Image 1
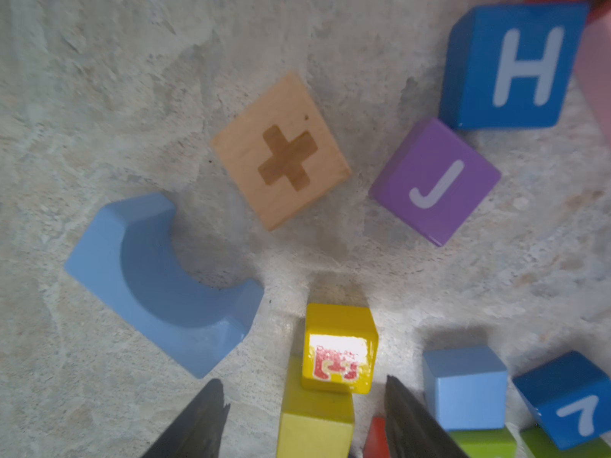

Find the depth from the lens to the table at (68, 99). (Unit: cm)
~10 centimetres
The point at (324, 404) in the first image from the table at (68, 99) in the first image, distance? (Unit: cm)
~15 centimetres
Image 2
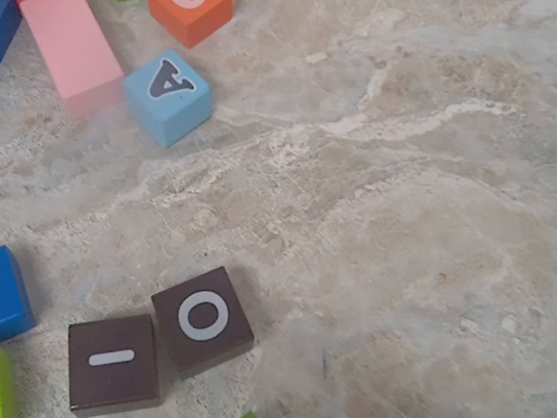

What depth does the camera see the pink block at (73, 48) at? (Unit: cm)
~27 centimetres
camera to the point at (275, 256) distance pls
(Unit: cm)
~25 centimetres
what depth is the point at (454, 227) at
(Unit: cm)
~26 centimetres
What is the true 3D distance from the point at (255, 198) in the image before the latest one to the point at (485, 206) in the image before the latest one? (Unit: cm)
~9 centimetres
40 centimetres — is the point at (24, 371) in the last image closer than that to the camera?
Yes
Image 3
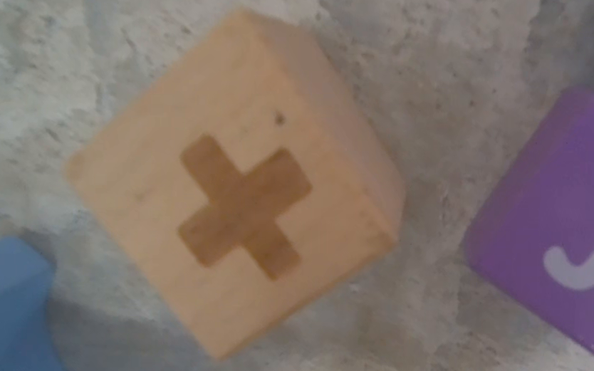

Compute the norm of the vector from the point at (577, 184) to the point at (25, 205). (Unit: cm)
~10 centimetres
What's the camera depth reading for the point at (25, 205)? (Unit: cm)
~10 centimetres
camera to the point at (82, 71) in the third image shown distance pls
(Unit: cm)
~9 centimetres
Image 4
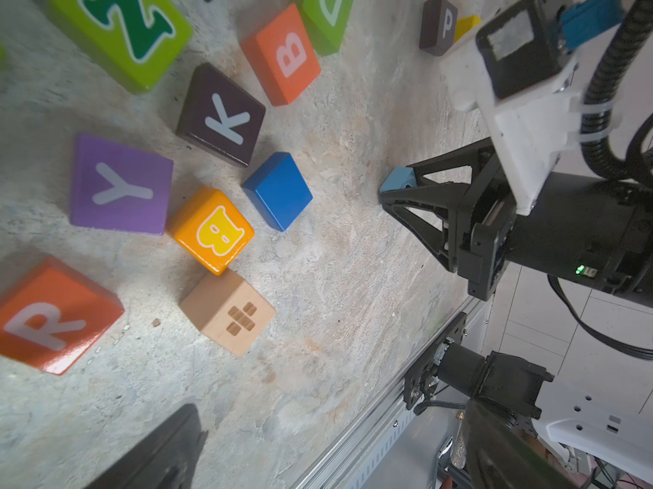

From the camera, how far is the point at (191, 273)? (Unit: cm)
~14 centimetres
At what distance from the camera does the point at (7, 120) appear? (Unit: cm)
~9 centimetres
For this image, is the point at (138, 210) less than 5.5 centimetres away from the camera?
No
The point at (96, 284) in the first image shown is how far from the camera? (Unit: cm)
~8 centimetres
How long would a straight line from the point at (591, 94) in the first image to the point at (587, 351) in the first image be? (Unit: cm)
~10 centimetres
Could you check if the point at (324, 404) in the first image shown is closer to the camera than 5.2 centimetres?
No
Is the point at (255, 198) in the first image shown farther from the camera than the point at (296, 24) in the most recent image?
No
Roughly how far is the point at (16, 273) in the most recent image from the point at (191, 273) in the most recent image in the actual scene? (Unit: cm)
~6 centimetres
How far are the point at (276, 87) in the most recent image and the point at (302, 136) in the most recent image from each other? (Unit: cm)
~3 centimetres
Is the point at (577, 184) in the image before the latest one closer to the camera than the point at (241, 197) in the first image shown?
Yes
